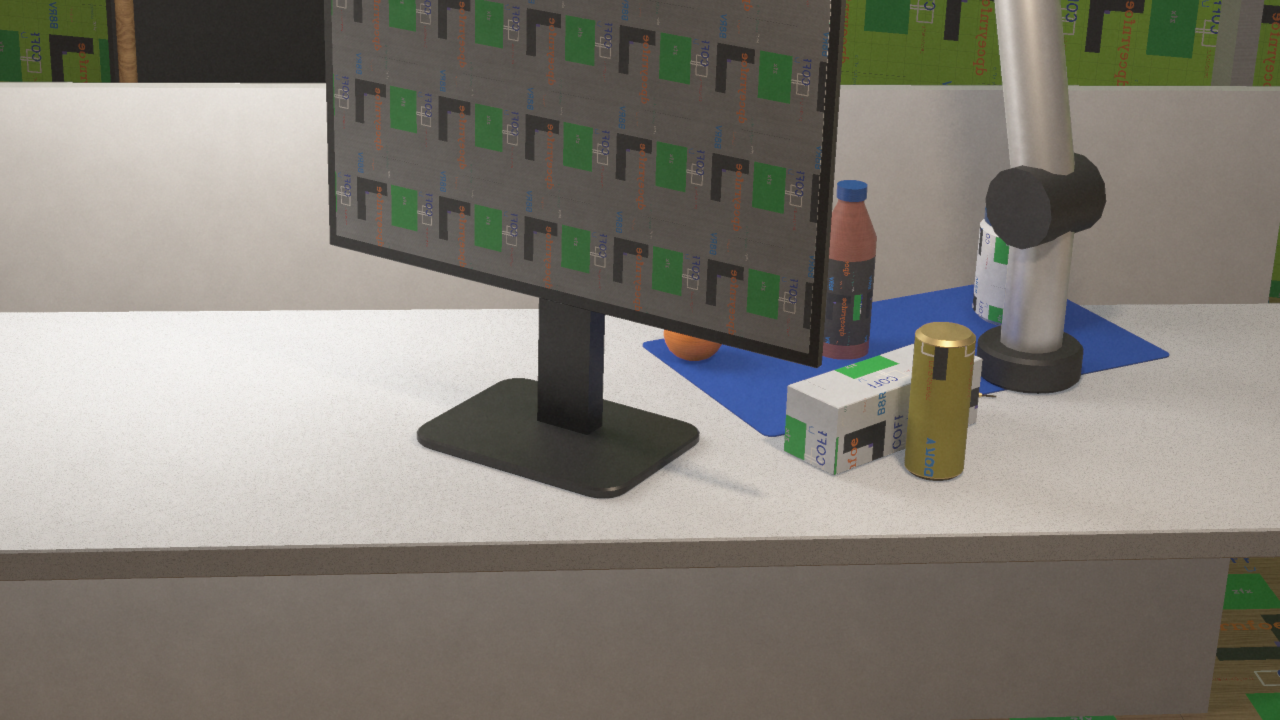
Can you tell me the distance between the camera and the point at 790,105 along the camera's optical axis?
1803mm

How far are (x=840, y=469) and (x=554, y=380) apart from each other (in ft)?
0.887

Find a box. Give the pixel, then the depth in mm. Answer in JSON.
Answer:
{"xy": [856, 411], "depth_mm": 1983}

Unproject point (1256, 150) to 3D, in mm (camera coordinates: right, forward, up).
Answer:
(744, 2712, 253)

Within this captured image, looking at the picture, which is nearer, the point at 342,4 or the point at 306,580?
the point at 342,4

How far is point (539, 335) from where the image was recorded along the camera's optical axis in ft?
6.648

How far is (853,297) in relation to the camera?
2.214 metres

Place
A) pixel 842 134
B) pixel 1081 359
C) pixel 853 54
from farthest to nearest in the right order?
pixel 853 54, pixel 842 134, pixel 1081 359

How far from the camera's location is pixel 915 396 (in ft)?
6.463

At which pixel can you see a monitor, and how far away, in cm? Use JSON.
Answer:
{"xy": [592, 192], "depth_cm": 193.3}

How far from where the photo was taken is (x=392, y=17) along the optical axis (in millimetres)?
1987

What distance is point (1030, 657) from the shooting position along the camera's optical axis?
2.958 metres

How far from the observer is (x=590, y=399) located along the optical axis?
6.638 ft

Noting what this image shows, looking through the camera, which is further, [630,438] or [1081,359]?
[1081,359]

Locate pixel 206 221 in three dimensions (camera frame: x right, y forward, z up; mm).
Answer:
(-505, 2619, 161)

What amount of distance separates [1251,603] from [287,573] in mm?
1893

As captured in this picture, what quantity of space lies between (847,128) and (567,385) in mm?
756

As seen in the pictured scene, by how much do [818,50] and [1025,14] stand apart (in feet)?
1.258

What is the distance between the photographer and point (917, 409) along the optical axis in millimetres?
1971
